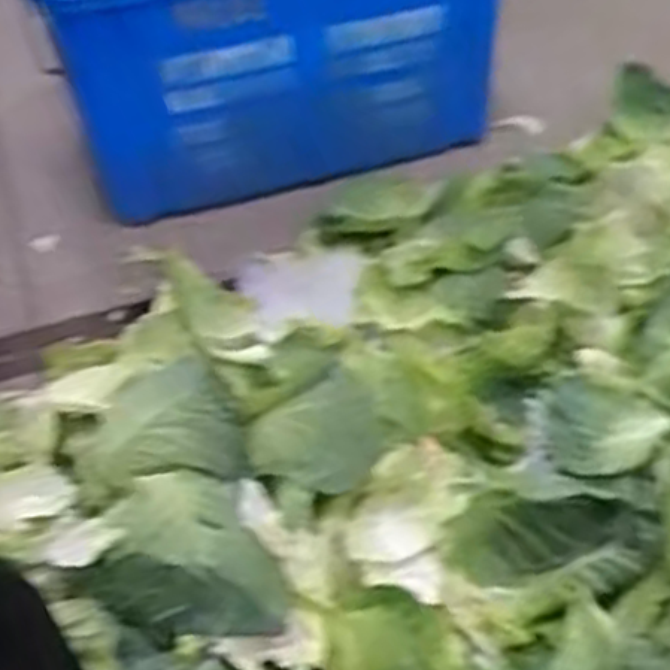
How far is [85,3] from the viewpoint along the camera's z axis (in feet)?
4.390

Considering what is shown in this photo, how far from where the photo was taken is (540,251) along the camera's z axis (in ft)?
4.391

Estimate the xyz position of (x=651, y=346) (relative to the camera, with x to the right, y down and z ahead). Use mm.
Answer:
(332, 13, 1061)

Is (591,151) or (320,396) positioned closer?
(320,396)

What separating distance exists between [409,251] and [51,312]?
493 mm

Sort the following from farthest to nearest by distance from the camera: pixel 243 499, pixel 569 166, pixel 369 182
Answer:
pixel 369 182 > pixel 569 166 > pixel 243 499

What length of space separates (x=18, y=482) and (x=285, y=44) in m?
0.730

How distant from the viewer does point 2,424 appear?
3.261 feet

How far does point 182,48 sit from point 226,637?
0.861 metres

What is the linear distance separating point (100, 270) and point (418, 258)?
44.1cm

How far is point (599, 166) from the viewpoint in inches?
54.31

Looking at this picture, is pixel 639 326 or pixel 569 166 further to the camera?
pixel 569 166

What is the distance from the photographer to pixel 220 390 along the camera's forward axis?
94.0 cm

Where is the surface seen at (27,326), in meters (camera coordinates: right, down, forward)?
(-0.412, -0.012, 1.419)

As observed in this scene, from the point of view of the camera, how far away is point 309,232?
142.9 centimetres

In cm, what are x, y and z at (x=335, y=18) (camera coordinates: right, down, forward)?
(0.0, -43.4, 141.1)

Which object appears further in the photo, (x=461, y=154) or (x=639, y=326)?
(x=461, y=154)

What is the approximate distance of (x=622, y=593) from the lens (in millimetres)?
900

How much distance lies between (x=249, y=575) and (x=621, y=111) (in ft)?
3.161

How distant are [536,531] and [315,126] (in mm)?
756

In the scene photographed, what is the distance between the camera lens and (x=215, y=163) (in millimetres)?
1502

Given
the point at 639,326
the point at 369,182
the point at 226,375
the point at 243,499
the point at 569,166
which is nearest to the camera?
the point at 243,499

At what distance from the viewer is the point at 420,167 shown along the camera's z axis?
161.6 centimetres
